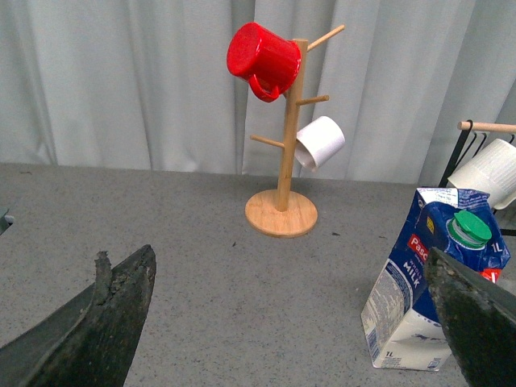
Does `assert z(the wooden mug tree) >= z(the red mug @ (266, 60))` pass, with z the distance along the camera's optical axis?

Yes.

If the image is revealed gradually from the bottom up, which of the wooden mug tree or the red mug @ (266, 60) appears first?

The wooden mug tree.

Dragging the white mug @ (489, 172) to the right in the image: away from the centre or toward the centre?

Away from the centre.

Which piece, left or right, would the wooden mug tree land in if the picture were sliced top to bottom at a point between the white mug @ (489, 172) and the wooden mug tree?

Left.

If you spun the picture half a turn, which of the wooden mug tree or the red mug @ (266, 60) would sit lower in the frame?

The red mug.

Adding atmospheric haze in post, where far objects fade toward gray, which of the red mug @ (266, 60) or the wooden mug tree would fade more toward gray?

The wooden mug tree.

